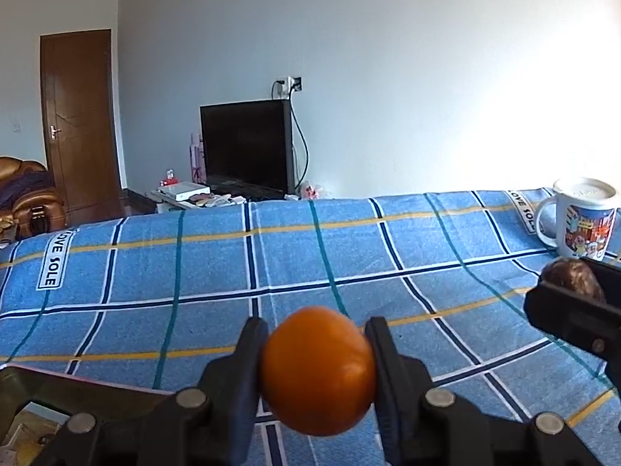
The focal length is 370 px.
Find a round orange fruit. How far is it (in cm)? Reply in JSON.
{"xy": [318, 370], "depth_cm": 8.9}
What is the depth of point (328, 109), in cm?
159.5
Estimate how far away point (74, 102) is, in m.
3.311
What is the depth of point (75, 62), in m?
3.164
